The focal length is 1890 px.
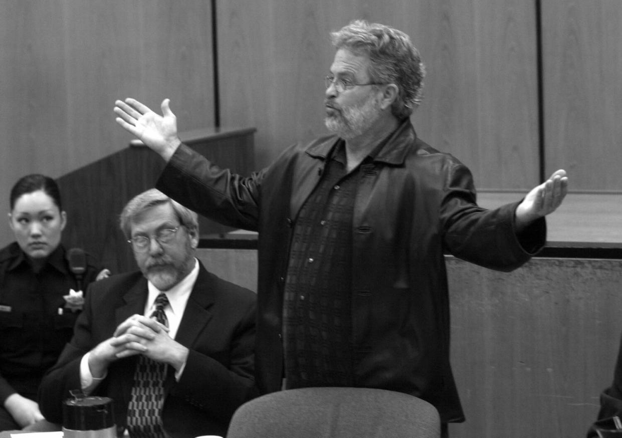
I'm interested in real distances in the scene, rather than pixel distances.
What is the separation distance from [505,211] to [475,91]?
5391mm

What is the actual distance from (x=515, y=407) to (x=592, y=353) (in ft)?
1.22

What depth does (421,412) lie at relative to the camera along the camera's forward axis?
12.3 ft

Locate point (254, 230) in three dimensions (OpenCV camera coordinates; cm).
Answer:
(-15, 3, 495)

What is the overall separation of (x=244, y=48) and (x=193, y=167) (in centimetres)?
528

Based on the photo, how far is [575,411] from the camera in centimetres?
610

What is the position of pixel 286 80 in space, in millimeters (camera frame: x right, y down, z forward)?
(-129, -726, 9922)

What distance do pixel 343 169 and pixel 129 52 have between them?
19.3 ft

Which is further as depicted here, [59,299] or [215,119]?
[215,119]

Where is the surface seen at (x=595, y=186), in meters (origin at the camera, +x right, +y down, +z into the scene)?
(1.37, -0.16, 9.14)

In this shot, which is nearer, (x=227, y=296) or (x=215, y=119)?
(x=227, y=296)

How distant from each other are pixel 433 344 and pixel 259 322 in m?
0.54

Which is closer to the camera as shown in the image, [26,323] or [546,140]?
[26,323]

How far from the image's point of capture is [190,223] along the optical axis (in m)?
5.71

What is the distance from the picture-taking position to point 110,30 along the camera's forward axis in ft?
34.1

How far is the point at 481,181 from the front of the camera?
9437mm

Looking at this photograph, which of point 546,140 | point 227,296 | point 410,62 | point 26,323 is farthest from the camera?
point 546,140

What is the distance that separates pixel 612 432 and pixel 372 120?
1.17 metres

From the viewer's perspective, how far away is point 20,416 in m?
6.51

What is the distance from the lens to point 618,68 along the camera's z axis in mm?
8898

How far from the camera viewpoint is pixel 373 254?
14.3 ft

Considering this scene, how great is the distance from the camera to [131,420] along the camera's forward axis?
17.0ft

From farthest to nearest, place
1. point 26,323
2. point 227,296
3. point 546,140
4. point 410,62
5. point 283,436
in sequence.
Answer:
point 546,140 > point 26,323 > point 227,296 > point 410,62 > point 283,436
